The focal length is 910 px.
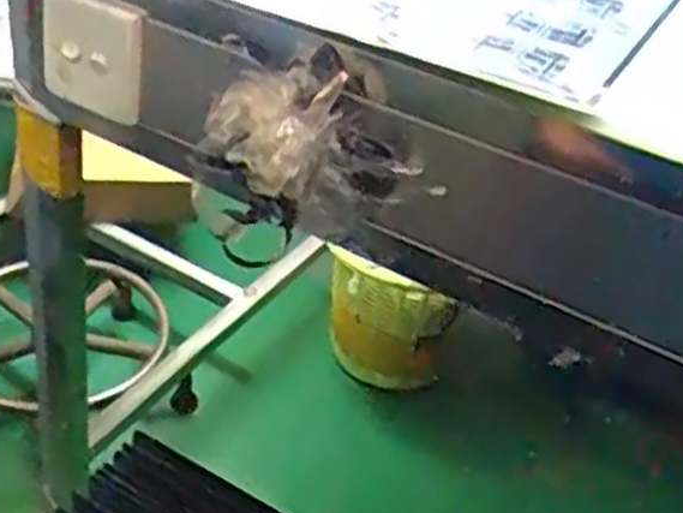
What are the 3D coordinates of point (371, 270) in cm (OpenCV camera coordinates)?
(4.0, 1.9, 123.4)

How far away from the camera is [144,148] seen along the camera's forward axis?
0.676 meters

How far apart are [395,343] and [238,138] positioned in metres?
0.784

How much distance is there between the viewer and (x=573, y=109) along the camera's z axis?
0.506 meters

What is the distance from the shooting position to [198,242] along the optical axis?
1300mm

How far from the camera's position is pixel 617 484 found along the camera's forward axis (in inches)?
49.60

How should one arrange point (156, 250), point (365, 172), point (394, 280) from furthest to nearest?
point (156, 250)
point (394, 280)
point (365, 172)

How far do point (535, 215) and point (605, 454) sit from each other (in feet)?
2.623

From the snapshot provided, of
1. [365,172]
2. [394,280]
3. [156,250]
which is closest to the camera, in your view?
[365,172]

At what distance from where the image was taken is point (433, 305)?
1.214 m

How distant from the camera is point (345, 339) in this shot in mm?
1354

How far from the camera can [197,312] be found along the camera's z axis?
1.310 metres

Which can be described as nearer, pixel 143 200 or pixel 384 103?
pixel 384 103

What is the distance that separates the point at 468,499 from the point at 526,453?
0.389ft

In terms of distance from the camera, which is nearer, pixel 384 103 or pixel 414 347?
pixel 384 103

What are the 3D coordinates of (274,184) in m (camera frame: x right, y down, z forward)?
(-0.041, -0.044, 0.550)

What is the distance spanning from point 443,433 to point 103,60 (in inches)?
34.74

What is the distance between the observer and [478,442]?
4.394ft

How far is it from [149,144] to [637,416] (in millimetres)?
800

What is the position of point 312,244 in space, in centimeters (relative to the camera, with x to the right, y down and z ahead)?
(-3.8, -1.6, 118.5)

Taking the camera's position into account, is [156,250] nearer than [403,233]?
No

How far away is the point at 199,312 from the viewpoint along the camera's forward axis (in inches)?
51.56

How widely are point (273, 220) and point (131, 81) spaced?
0.484ft
